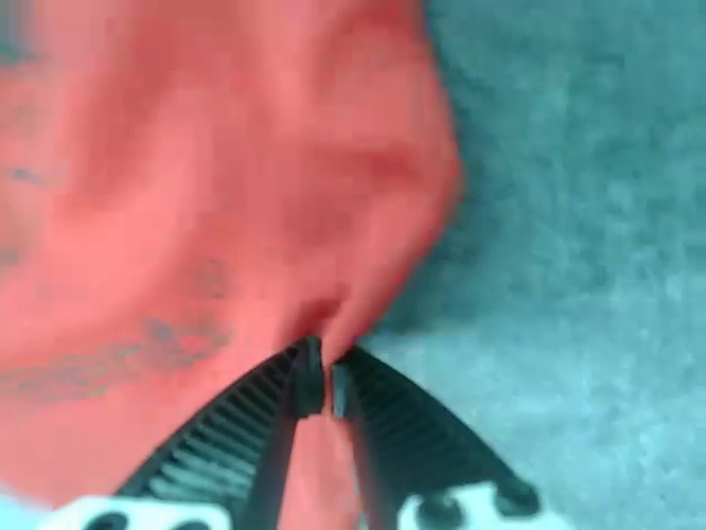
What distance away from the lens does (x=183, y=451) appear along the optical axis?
89mm

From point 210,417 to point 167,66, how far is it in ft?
0.264

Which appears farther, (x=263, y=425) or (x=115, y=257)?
(x=115, y=257)

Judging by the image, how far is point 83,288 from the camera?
0.448ft

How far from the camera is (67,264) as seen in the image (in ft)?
0.442

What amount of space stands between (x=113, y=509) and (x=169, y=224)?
7.2 cm

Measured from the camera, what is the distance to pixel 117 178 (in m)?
0.126

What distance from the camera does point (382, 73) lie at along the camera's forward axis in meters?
0.109

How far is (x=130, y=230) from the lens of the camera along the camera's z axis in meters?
0.130

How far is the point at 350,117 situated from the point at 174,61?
0.144 feet

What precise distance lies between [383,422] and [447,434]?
0.49 inches

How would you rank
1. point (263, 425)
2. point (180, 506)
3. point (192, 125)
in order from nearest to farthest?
point (180, 506)
point (263, 425)
point (192, 125)

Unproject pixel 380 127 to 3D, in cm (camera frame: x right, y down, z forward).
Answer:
(0.6, -3.1, 11.1)

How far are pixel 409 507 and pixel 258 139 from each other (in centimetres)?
8.5

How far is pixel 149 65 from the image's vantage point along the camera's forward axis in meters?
0.117

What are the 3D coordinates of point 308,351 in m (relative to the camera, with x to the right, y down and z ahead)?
(-0.011, 0.021, 0.123)

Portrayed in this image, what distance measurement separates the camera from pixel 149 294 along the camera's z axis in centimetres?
13.5

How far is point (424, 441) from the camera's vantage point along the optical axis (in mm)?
91

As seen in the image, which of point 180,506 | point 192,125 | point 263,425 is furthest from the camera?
point 192,125

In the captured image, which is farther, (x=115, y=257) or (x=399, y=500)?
(x=115, y=257)

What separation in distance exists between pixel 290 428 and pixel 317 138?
6.5 centimetres

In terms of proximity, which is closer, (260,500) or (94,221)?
(260,500)

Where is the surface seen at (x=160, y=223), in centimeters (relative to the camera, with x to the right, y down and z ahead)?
(-4.9, -1.1, 12.9)
